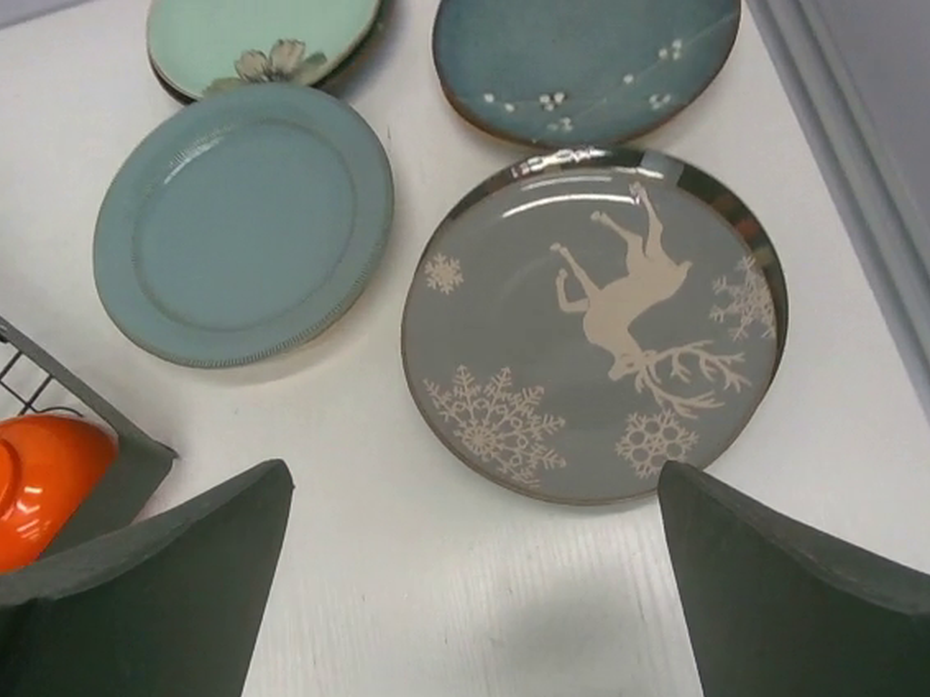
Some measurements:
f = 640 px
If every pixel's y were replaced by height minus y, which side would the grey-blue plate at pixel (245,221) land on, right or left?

Left.

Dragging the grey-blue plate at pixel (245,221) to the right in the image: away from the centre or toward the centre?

Toward the centre.

